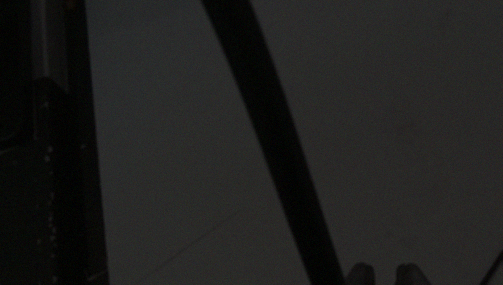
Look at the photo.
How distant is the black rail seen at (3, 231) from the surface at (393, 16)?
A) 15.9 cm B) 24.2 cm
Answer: B)
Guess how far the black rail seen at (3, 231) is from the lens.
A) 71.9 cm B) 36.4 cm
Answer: B)
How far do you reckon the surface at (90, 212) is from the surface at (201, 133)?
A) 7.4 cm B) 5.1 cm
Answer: A)
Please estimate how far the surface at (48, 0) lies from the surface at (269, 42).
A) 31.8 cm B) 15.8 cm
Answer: B)
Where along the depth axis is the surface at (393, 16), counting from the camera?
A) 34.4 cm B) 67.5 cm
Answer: A)
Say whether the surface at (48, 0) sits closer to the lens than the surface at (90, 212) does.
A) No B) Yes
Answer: A)
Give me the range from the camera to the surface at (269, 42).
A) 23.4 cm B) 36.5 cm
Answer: B)
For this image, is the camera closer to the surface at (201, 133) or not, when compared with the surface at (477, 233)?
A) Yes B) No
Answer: B)
